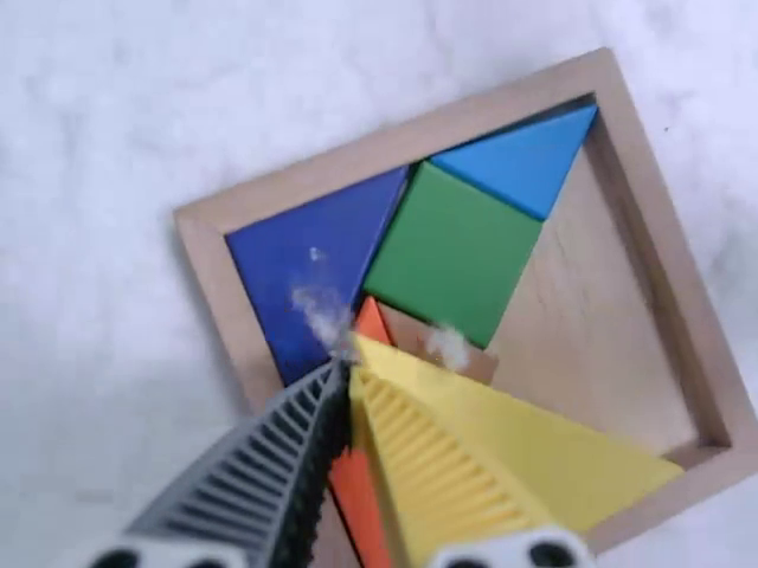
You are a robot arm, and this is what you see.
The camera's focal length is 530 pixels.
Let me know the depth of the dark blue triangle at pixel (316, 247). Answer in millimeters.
131 millimeters, roughly.
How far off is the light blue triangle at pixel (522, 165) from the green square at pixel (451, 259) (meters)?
About 0.030 meters.
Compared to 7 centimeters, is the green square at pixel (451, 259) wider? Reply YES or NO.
NO
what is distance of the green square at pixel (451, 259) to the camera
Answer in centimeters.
Around 13.2 centimeters.
